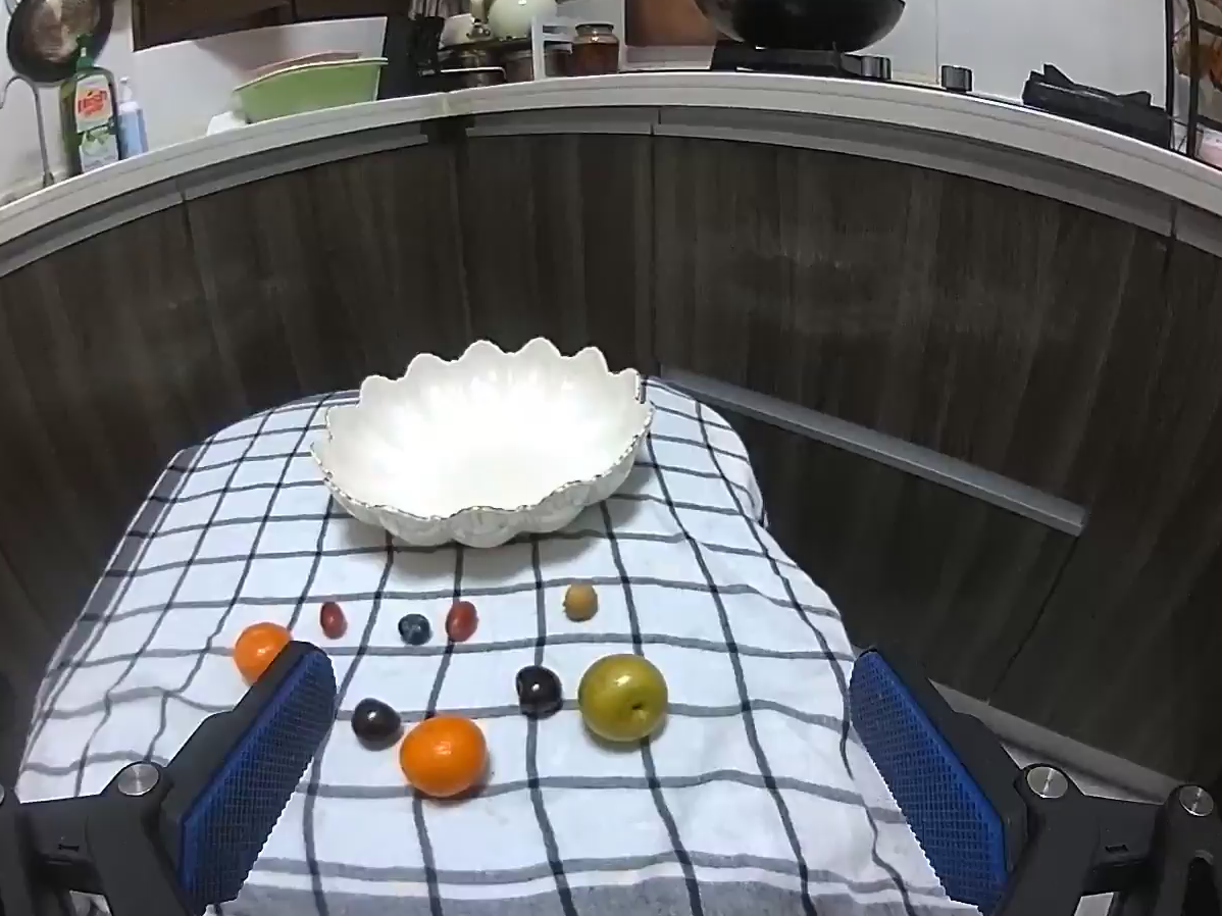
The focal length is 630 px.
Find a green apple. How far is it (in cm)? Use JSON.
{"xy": [620, 692], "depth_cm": 30.7}
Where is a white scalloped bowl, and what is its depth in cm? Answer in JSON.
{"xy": [484, 448], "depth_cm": 58.4}
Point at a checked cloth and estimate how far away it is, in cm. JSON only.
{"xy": [727, 880], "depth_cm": 23.6}
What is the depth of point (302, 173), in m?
0.726
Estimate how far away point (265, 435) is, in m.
0.629
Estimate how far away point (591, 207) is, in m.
0.791
